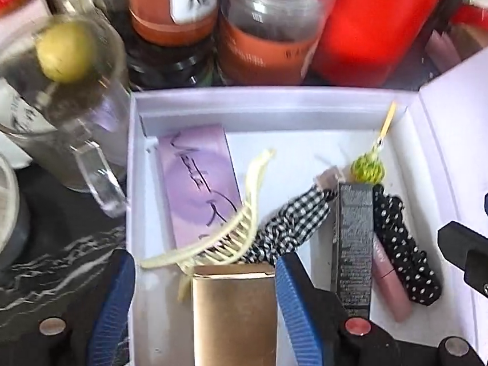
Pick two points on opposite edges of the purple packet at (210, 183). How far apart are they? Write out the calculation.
Real size ≈ 5.0 cm
Edge pixels: (165, 191), (235, 179)
Apparent size = √((235 − 165)² + (191 − 179)²) = 71 px
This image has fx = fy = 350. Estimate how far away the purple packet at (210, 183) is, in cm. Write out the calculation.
Depth = focal length × real size ÷ apparent size = 350 × 5.0 ÷ 71 = 24.6 cm
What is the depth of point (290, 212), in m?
0.226
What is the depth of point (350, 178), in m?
0.263
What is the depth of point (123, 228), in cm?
24.9
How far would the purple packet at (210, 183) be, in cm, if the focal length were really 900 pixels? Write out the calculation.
Depth = focal length × real size ÷ apparent size = 900 × 5.0 ÷ 71 = 63.4 cm
